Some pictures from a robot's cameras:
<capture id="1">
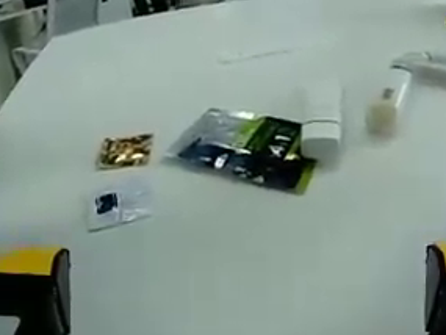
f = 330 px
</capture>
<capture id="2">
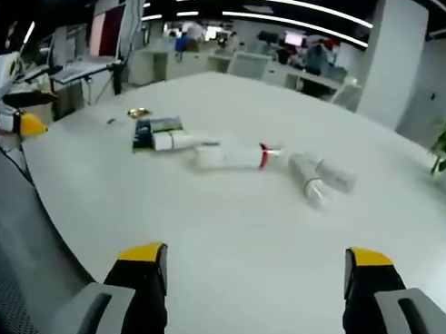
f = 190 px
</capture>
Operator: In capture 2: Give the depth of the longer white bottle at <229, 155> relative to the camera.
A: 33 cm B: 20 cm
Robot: A
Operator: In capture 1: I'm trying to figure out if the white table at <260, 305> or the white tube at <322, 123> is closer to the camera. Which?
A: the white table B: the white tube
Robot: A
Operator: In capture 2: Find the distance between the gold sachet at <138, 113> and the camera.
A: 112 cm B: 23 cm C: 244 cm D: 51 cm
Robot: D
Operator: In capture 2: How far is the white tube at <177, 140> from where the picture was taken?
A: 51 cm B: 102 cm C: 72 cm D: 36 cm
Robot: D
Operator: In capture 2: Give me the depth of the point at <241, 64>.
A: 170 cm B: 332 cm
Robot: A
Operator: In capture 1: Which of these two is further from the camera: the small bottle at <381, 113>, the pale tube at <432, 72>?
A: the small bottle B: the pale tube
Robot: B
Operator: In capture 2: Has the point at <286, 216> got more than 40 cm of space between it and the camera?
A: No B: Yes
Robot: A
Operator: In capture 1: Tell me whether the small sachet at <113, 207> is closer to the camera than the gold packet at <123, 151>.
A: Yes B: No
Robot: A
